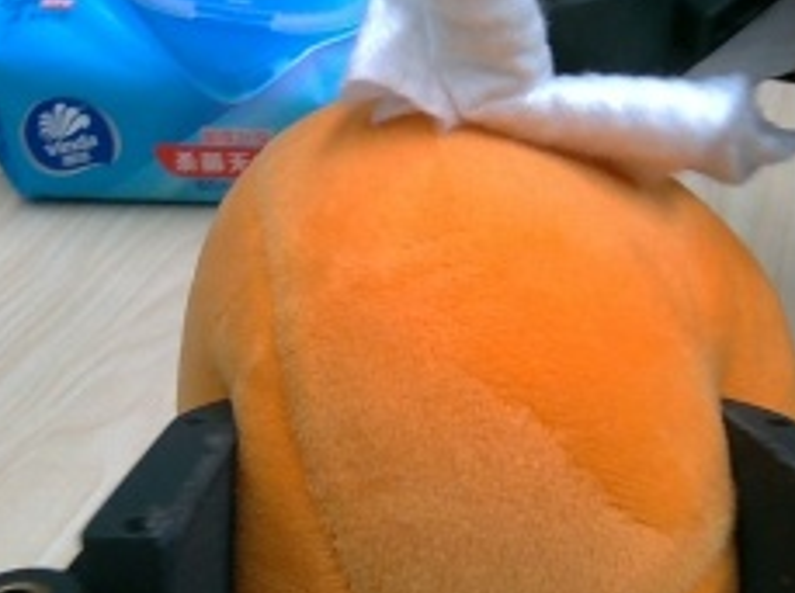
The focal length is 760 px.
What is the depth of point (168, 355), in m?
0.246
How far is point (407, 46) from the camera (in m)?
0.101
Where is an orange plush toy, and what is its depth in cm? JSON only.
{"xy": [484, 320], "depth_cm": 7.7}
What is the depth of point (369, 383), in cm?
7.7
